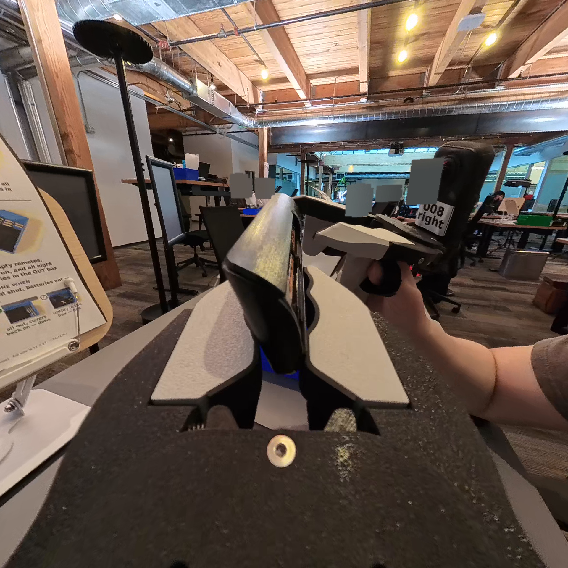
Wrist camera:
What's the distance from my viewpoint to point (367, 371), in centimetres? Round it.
approx. 7 centimetres

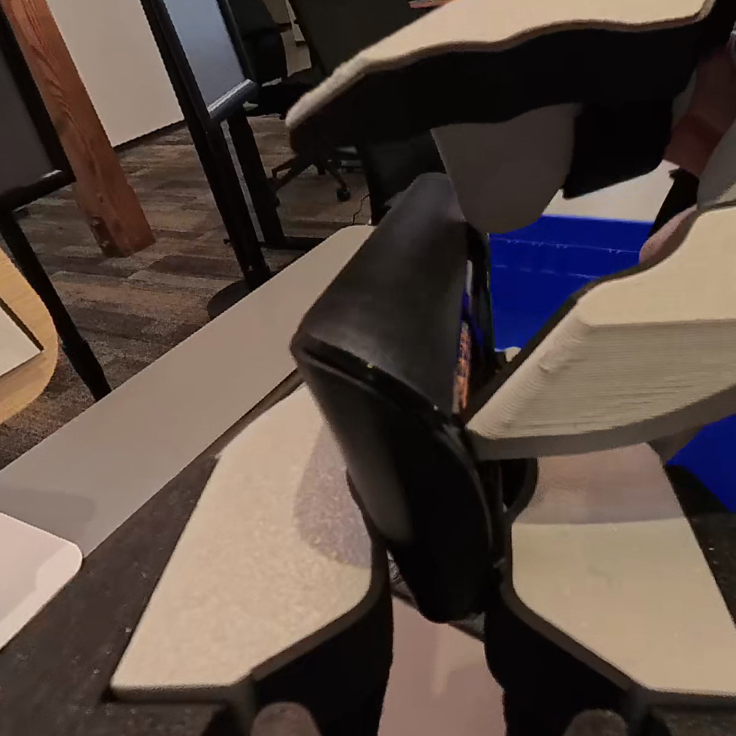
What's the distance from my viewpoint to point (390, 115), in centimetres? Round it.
approx. 12 centimetres

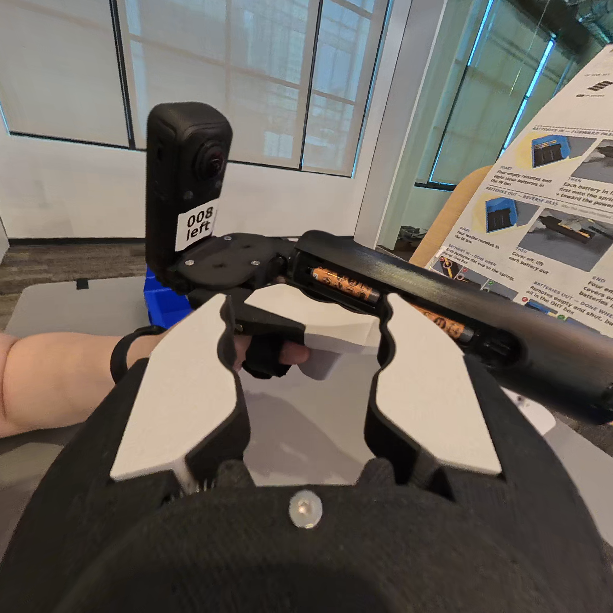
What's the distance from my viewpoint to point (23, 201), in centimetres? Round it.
approx. 212 centimetres

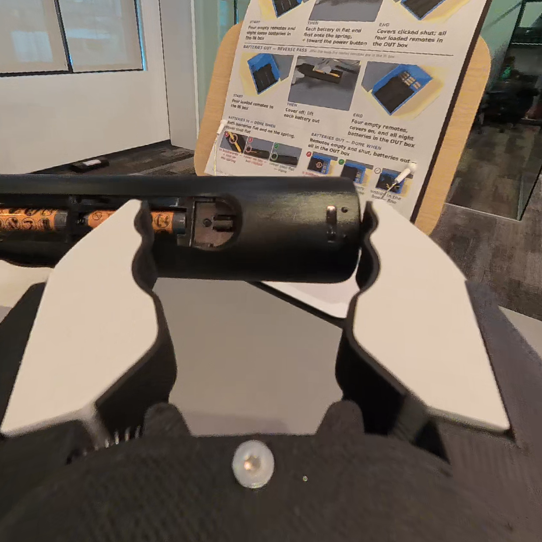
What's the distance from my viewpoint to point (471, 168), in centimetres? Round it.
approx. 337 centimetres

